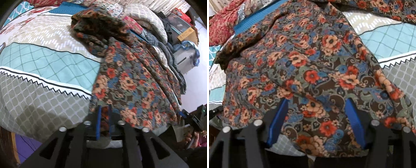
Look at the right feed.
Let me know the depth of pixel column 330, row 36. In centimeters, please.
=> It's about 20.6 centimeters away.
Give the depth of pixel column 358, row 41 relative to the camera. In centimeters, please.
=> Roughly 17.4 centimeters from the viewpoint.
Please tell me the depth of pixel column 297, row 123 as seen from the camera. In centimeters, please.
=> I'd say 15.7 centimeters.
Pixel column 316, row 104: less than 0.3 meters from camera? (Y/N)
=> Y.
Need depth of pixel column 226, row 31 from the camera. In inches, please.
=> 30.6 inches, roughly.
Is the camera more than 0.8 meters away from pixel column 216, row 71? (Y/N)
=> N.
